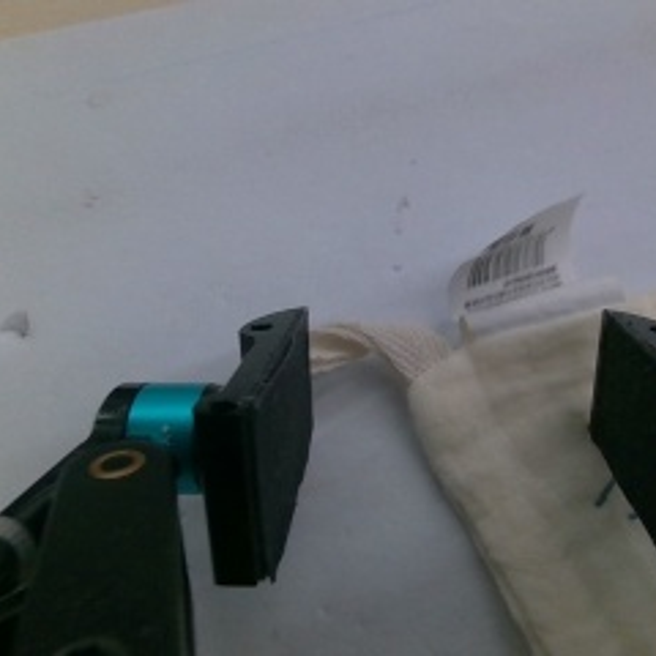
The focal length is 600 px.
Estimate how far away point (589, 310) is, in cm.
10.5
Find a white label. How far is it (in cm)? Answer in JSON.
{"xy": [517, 269], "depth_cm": 10.7}
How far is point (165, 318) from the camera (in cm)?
12.2
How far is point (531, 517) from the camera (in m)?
0.104
